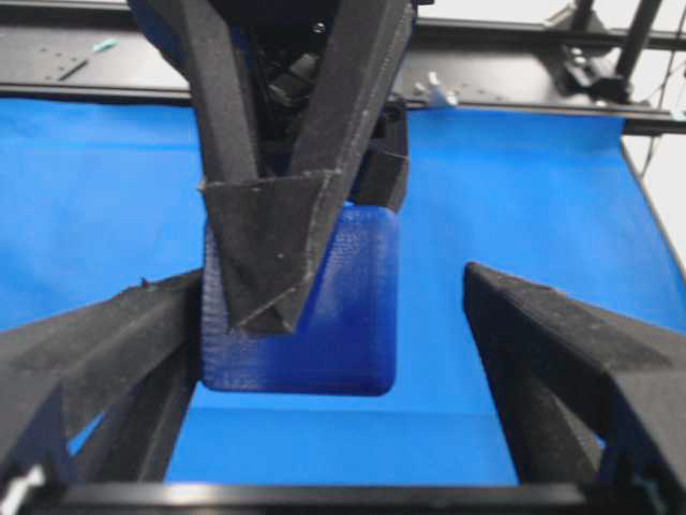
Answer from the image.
For the spot at pixel (599, 191) versus the spot at pixel (38, 365), the deeper object is the spot at pixel (599, 191).
The actual distance between the spot at pixel (505, 176) and the spot at pixel (523, 45) is close to 24.3 cm.
How much farther the spot at pixel (676, 150) is than the spot at pixel (234, 451) from the camera: 23.8 cm.
From the camera, the spot at pixel (523, 45) is more distant than the spot at pixel (505, 176) by 16.6 cm.
In this image, the depth of the spot at pixel (437, 170) is roughly 59.4 cm.
The spot at pixel (234, 451) and the spot at pixel (599, 191) sit about 38.3 cm from each other.
